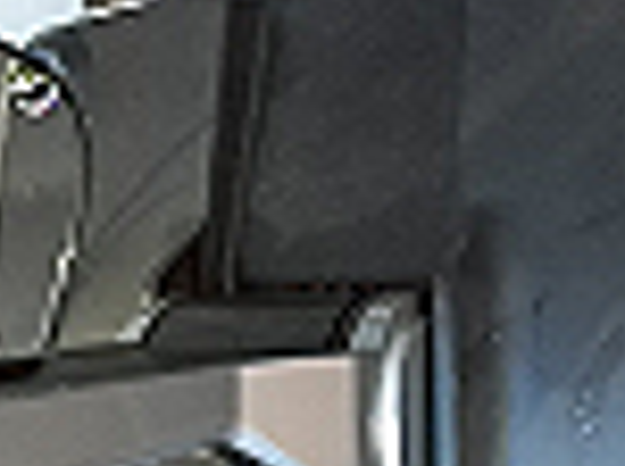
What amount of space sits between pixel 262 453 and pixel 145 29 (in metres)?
0.406

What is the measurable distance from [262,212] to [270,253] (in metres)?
0.034

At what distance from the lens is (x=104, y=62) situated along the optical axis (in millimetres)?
617

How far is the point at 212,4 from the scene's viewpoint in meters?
0.574

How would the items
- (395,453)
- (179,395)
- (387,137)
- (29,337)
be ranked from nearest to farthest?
(179,395) → (395,453) → (387,137) → (29,337)

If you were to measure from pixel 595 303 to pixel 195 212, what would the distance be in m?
0.288

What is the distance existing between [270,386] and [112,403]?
0.080 m

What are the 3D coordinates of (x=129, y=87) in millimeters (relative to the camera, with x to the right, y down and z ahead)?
(-141, -113, 598)

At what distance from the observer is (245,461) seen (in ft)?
1.011

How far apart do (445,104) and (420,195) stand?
0.218 feet

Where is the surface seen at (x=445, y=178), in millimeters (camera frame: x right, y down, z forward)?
(89, -36, 480)

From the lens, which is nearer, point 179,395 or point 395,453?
point 179,395

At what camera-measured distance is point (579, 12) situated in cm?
42.8

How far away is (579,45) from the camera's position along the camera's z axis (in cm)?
42.4

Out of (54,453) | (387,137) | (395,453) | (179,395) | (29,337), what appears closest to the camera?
(54,453)

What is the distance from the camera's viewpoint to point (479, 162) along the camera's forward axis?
1.444ft

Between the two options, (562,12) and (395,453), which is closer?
(395,453)

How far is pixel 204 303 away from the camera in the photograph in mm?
441

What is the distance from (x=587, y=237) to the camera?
1.310 feet

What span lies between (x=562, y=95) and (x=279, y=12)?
0.261 meters

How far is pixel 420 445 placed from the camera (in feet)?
1.240

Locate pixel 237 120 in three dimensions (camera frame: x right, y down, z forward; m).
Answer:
(-0.054, -0.084, 0.562)
